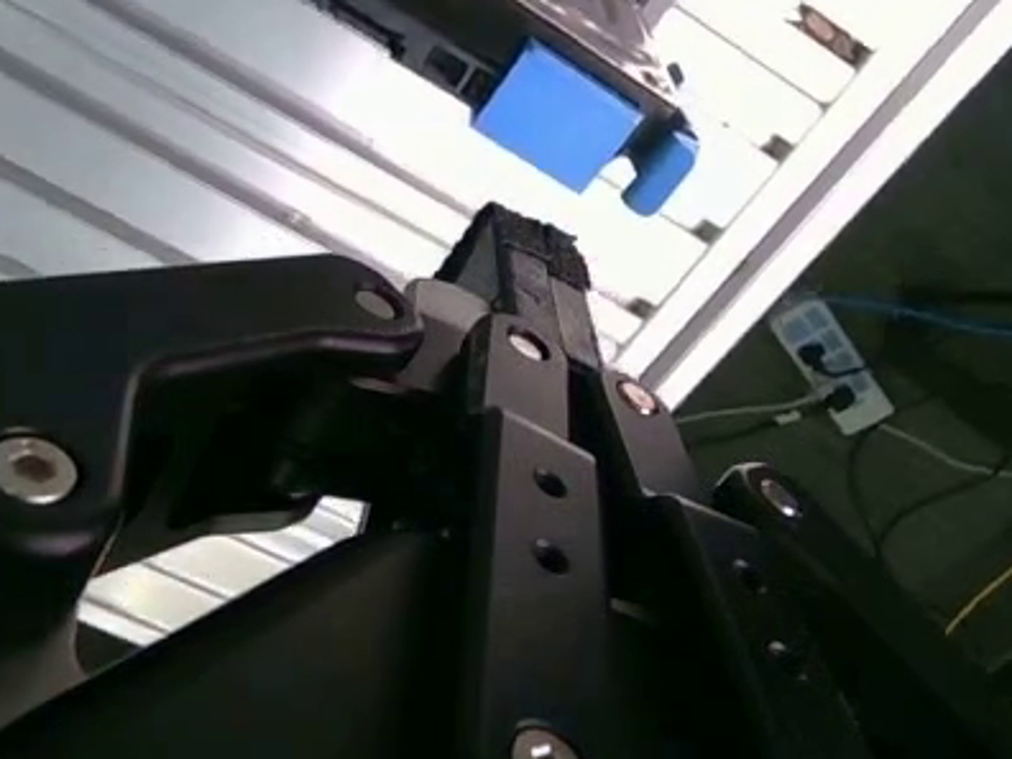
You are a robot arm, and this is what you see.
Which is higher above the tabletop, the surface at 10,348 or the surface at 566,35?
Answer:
The surface at 10,348.
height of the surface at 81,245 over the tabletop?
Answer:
0.0 centimetres.
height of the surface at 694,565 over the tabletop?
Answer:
27.3 centimetres.
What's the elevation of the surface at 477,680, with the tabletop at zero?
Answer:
29.7 centimetres.
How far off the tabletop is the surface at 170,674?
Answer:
29.8 centimetres.
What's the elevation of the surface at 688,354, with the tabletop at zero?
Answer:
0.0 centimetres.
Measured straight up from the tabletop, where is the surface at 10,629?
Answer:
29.5 centimetres.
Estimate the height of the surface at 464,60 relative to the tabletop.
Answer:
15.6 centimetres.
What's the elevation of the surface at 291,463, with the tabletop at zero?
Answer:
25.9 centimetres.
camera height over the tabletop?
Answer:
34.3 centimetres.
